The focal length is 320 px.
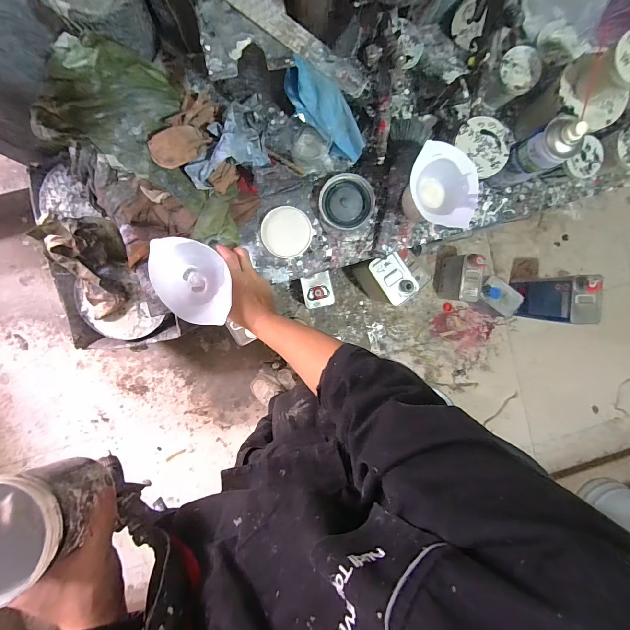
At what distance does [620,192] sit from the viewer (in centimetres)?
122.7

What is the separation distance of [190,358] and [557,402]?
1.51m

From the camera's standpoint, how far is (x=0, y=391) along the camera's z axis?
124.2 cm

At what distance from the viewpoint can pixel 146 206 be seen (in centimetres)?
56.1

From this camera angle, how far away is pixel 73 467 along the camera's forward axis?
1.050 feet

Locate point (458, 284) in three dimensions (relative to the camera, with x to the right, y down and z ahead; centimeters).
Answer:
(51.3, -10.9, 114.5)

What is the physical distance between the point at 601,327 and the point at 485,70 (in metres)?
1.26

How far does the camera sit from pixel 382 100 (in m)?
0.46

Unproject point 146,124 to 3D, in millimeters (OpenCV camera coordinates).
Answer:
(-274, -309, 520)

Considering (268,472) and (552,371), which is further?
(552,371)

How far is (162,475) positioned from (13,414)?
0.63 m

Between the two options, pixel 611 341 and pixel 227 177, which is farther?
pixel 611 341

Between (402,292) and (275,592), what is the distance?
0.87m

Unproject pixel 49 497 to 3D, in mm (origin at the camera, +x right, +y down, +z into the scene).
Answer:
(-221, 152, 267)

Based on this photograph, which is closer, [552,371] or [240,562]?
[240,562]

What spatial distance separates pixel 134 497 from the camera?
0.42 meters

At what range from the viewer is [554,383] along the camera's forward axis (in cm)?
130.2

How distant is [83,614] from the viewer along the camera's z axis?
0.955ft

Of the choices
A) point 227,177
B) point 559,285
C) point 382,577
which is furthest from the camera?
point 559,285

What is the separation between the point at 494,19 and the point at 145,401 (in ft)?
4.79

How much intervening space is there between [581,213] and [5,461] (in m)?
2.45

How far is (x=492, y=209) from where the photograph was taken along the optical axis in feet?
2.02

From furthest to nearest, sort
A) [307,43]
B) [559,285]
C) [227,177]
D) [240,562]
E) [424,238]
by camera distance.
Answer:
1. [559,285]
2. [424,238]
3. [227,177]
4. [307,43]
5. [240,562]
